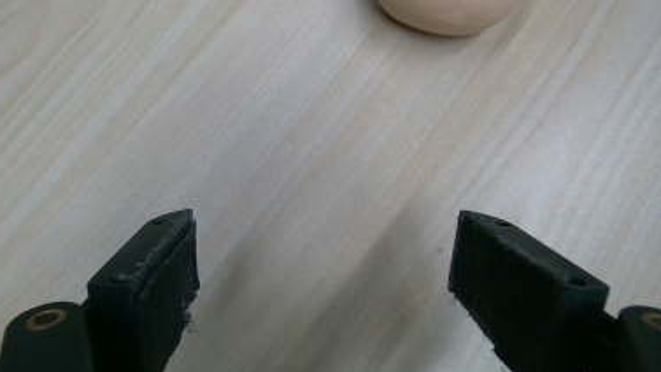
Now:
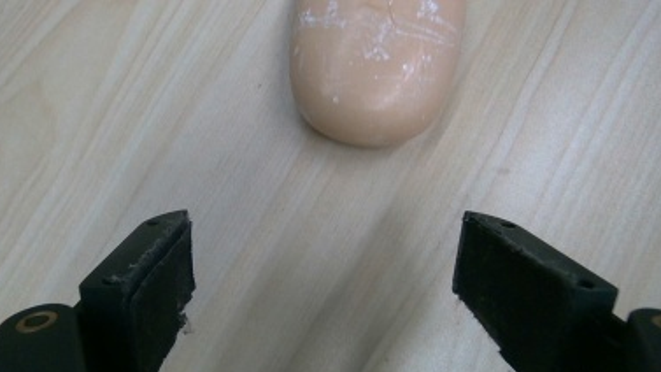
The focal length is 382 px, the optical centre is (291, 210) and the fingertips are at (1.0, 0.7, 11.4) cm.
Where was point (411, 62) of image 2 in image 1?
out of view
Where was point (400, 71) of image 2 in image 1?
out of view
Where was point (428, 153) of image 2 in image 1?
[497, 56]
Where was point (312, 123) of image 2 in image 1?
[385, 7]
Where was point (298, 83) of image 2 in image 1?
out of view
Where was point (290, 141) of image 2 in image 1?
[355, 27]
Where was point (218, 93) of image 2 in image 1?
out of view
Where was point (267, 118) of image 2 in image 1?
[334, 3]
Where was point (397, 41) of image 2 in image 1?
out of view
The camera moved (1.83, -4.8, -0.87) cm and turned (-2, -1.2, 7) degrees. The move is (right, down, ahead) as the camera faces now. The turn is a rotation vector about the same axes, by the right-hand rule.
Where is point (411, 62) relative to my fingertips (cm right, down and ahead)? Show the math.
Same point in image 1: out of view, so can't triangulate
Depth ≈ 11.9 cm
Right of the camera = (x − centre x) × depth / focal length = (411 − 291) × 11.9 / 382 = 3.7 cm
Down from the camera = (y − centre y) × depth / focal length = (62 − 210) × 11.9 / 382 = -4.6 cm
Offset = (right, down, depth) − fingertips = (3.7, -4.6, 11.9) − (1.0, 0.7, 11.4) = (2.7, -5.3, 0.5) cm
Would closing now pinch that exact spot? no
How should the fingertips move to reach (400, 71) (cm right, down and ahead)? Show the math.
Same point in image 1: out of view, so can't triangulate
Depth ≈ 11.9 cm
Right of the camera = (x − centre x) × depth / focal length = (400 − 291) × 11.9 / 382 = 3.4 cm
Down from the camera = (y − centre y) × depth / focal length = (71 − 210) × 11.9 / 382 = -4.3 cm
Offset = (right, down, depth) − fingertips = (3.4, -4.3, 11.9) − (1.0, 0.7, 11.4) = (2.4, -5.0, 0.5) cm
Would closing now pinch that exact spot? no
